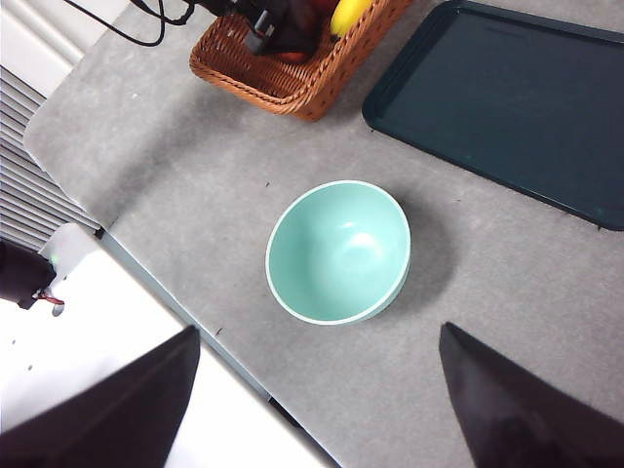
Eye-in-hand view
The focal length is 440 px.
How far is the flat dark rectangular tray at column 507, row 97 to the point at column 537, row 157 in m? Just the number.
0.067

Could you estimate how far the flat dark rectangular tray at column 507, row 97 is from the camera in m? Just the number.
0.391

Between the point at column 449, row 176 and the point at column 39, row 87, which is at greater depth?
point at column 39, row 87

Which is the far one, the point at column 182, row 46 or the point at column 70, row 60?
point at column 70, row 60

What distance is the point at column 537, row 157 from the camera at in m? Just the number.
0.359

